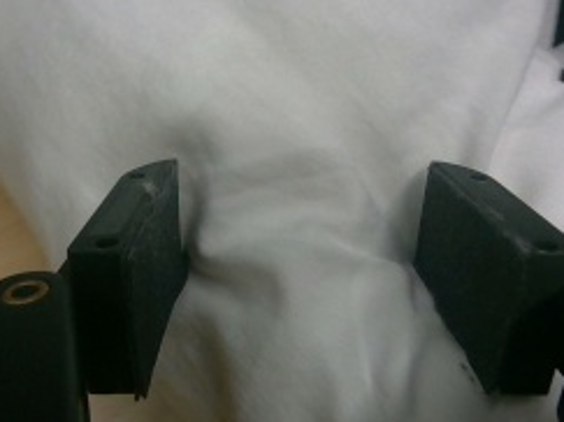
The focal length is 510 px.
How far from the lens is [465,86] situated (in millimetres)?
139

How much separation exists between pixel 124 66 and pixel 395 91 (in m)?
0.070

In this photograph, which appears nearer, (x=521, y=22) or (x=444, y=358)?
(x=444, y=358)

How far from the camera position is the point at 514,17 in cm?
15.9

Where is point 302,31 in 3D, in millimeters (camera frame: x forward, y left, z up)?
(131, -5, 47)

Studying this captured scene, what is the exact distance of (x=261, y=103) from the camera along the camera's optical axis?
0.121 m

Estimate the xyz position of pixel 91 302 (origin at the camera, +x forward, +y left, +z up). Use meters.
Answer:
(0.073, 0.028, -0.013)

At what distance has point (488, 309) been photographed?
3.29 inches

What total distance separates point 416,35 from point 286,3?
3.7 cm

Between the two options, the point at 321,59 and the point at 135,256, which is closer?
the point at 135,256

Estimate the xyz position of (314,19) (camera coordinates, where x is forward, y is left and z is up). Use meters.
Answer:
(0.132, -0.008, 0.051)

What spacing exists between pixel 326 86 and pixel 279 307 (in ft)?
0.197

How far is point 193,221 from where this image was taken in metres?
0.116

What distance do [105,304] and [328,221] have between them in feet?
0.173

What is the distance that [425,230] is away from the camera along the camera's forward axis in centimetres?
10.9

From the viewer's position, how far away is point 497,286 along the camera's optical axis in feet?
0.266

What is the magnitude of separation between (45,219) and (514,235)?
0.110 m

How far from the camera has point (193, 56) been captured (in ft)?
0.404

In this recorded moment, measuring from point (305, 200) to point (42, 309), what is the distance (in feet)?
0.205

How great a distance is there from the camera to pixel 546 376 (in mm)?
81

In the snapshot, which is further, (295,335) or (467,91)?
(467,91)
